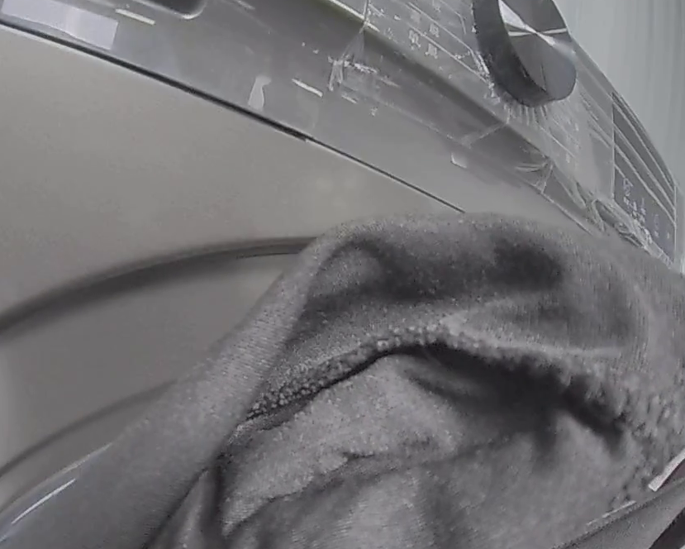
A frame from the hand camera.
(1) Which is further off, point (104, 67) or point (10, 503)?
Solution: Point (10, 503)
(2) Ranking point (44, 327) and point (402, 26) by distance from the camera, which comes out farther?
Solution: Point (402, 26)
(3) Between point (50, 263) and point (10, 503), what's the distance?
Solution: 9.8 cm
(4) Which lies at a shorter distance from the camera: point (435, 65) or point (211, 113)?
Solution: Point (211, 113)
